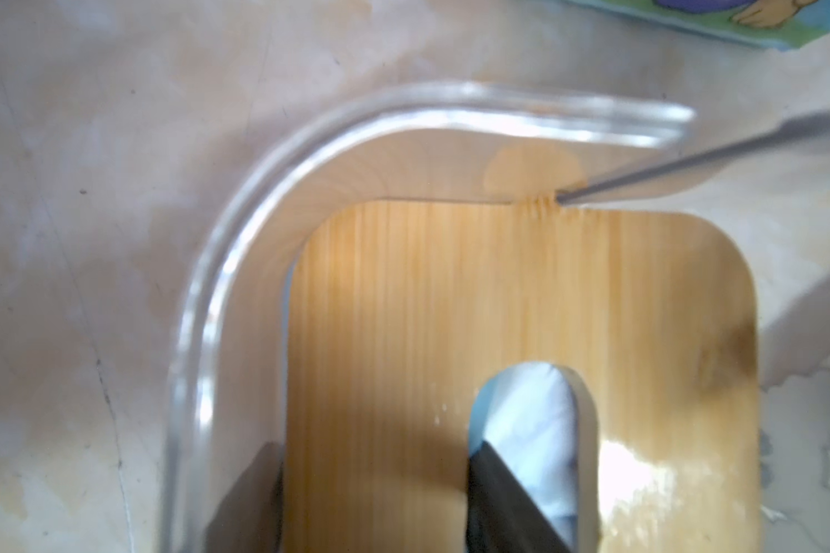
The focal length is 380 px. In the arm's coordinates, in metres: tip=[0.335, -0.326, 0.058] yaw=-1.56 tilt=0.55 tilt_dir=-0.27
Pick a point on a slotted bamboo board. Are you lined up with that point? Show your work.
Slotted bamboo board: at (436, 292)
Going straight down, the gripper lands at: (370, 465)
Error right in the image ≈ 0.012 m
Error up in the image ≈ 0.041 m
Image right, in the arm's axes = (cos(yaw), sin(yaw)) = (cos(-1.56), sin(-1.56)) = (0.011, -1.000)
Image up, in the arm's axes = (-sin(yaw), cos(yaw)) = (1.000, 0.011)
Move = error right × image right + error up × image up = 0.012 × (0.011, -1.000) + 0.041 × (1.000, 0.011) = (0.041, -0.012) m
Target = tip + move = (0.335, -0.326) + (0.041, -0.012) = (0.376, -0.338) m
Length of the move = √(0.041² + (-0.012)²) = 0.043 m
Lined up (within 0.02 m)? 0.043 ≥ 0.02, so no
